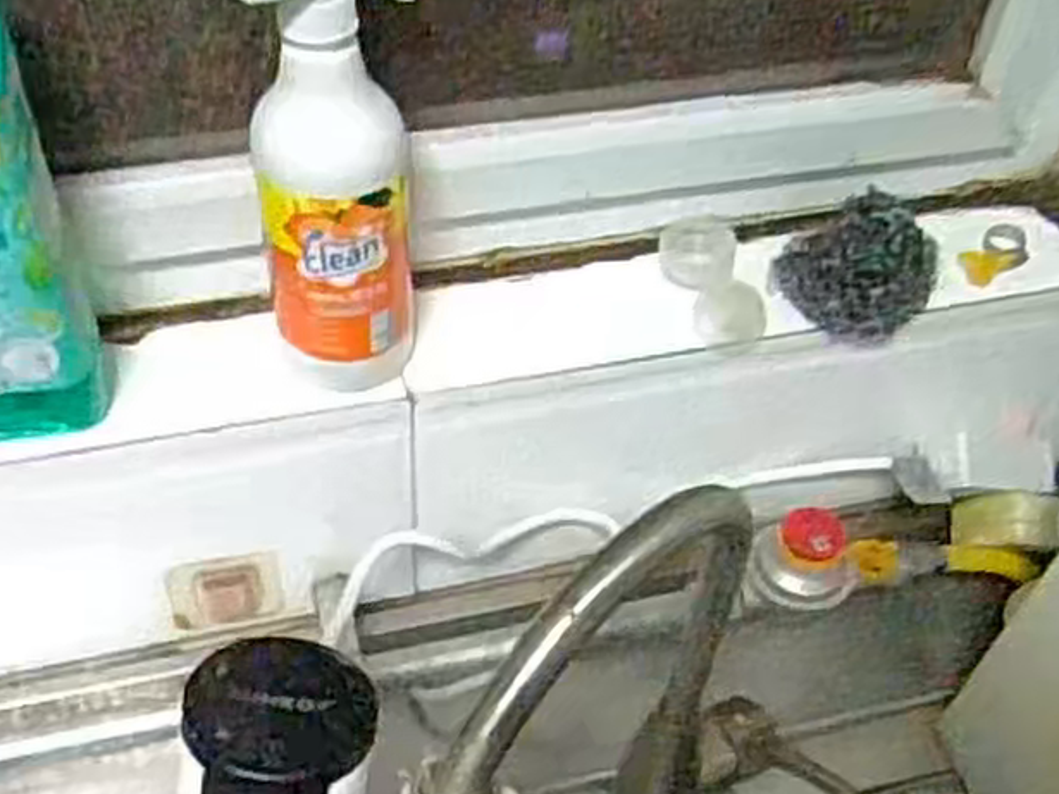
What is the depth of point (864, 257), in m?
0.602
